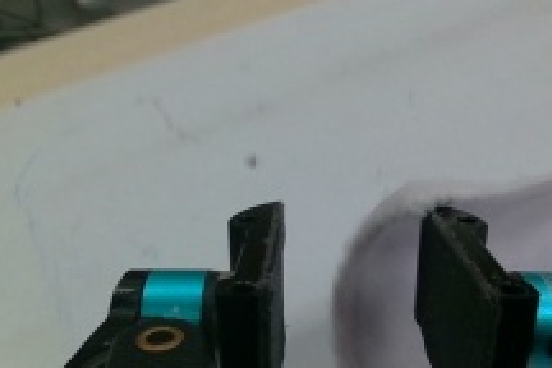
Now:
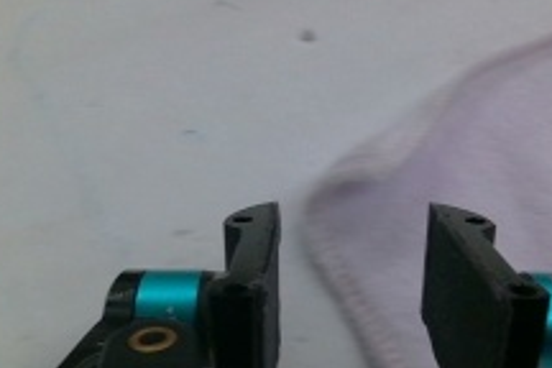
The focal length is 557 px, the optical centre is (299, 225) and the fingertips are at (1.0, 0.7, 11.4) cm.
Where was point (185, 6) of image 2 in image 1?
[154, 140]
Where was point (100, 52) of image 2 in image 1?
[85, 183]
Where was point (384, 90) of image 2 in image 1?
[315, 206]
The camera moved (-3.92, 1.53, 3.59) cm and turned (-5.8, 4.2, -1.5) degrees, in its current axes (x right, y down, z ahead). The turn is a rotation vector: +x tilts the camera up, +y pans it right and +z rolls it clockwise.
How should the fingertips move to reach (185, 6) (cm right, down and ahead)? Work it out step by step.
Match in image 1: (154, 140)
Lens distortion: small
Without the rotation = (154, 140) rotated by (5.8, -4.2, 1.5) degrees = (109, 74)
Parallax in x = 109 - 185 = -76 px
Pixels from centre = 109 - 299 = -190 px
Depth = (focal length × move right - pixels from centre × move ahead) / parallax = (557 × (-3.92) - (-190) × 3.59) / (-76) = (-2183.44 - (-682.1)) / (-76) = -1501.34 / (-76) = 19.8 cm
Right of the camera = (x - centre x) × depth / focal length = (185 - 299) × 19.8 / 557 = -4.1 cm
Down from the camera = (y - centre y) × depth / focal length = (6 - 225) × 19.8 / 557 = -7.8 cm
Offset = (right, down, depth) - fingertips = (-4.1, -7.8, 19.8) - (1.0, 0.7, 11.4) = (-5.1, -8.5, 8.4) cm
If I closed now, would that point be between the fingertips? no
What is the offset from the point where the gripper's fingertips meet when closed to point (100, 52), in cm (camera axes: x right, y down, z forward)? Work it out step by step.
Match in image 1: (85, 183)
Lens distortion: small
Without the rotation = (85, 183) rotated by (5.8, -4.2, 1.5) degrees = (35, 117)
Parallax in x = 35 - 100 = -65 px
Pixels from centre = 35 - 299 = -264 px
Depth = (focal length × move right - pixels from centre × move ahead) / parallax = (557 × (-3.92) - (-264) × 3.59) / (-65) = (-2183.44 - (-947.76)) / (-65) = -1235.68 / (-65) = 19.0 cm
Right of the camera = (x - centre x) × depth / focal length = (100 - 299) × 19.0 / 557 = -6.8 cm
Down from the camera = (y - centre y) × depth / focal length = (52 - 225) × 19.0 / 557 = -5.9 cm
Offset = (right, down, depth) - fingertips = (-6.8, -5.9, 19.0) - (1.0, 0.7, 11.4) = (-7.8, -6.6, 7.6) cm
If I closed now, would that point be between the fingertips? no
